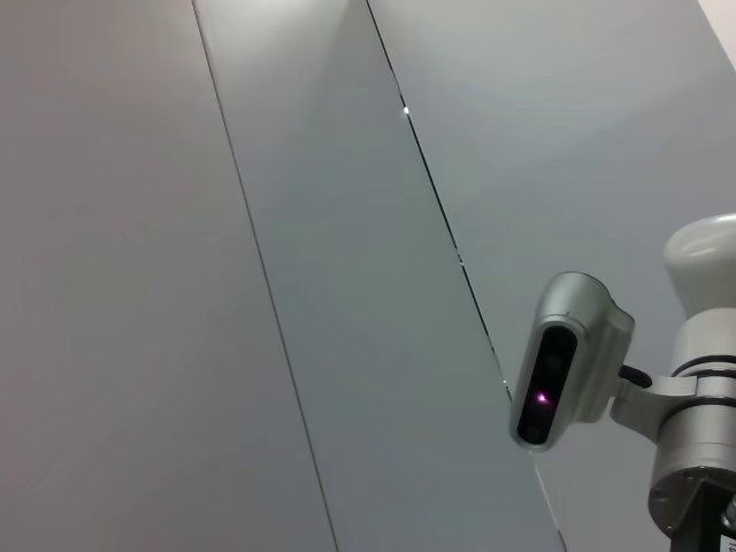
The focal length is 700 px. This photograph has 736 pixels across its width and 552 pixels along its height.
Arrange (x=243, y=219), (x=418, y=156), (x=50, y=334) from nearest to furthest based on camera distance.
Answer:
(x=50, y=334) → (x=243, y=219) → (x=418, y=156)

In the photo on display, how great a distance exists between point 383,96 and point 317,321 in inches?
14.37

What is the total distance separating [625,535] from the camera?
29.75 inches

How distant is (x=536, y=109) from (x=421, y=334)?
0.935 feet

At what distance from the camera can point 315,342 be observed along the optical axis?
65.1 cm

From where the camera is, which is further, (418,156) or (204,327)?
(418,156)

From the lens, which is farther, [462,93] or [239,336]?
[462,93]

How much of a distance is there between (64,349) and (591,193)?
55.3cm

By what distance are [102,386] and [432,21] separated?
24.16 inches

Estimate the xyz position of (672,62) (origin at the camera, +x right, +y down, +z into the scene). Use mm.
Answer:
(314, -218, 714)

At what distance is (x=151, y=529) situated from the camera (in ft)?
1.509

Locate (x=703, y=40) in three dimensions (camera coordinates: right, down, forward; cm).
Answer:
(33.8, -23.5, 69.8)

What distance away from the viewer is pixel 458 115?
84.9cm

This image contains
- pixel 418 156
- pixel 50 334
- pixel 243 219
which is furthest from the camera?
pixel 418 156

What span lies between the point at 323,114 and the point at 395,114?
13.6 cm

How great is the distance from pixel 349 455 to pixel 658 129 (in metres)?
0.453

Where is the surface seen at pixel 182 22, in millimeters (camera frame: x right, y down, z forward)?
(-177, -255, 703)

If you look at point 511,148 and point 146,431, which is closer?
point 146,431

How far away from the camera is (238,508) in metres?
0.516

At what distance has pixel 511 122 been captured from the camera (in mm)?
811

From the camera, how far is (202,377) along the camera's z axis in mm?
542

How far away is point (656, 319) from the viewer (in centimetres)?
73.6

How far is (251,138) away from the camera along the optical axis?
699mm
